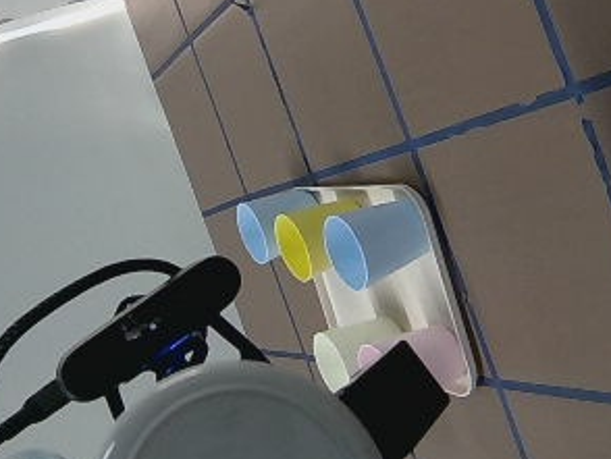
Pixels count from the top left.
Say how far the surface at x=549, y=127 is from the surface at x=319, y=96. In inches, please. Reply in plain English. A straight line from the surface at x=549, y=127 to the surface at x=319, y=96 would be 14.2 in long.
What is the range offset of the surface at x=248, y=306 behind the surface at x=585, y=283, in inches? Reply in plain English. With the surface at x=585, y=283 set to zero depth, the surface at x=248, y=306 sits at 30.3 in.
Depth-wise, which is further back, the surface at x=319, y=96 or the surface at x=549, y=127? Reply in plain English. Between the surface at x=319, y=96 and the surface at x=549, y=127, the object deeper in the scene is the surface at x=319, y=96.
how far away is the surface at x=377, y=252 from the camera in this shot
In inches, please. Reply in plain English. The surface at x=377, y=252 is at a depth of 35.5 in.
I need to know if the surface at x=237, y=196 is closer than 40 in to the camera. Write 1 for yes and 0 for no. 0
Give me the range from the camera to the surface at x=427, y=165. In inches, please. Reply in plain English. The scene depth at the surface at x=427, y=165 is 35.7 in.
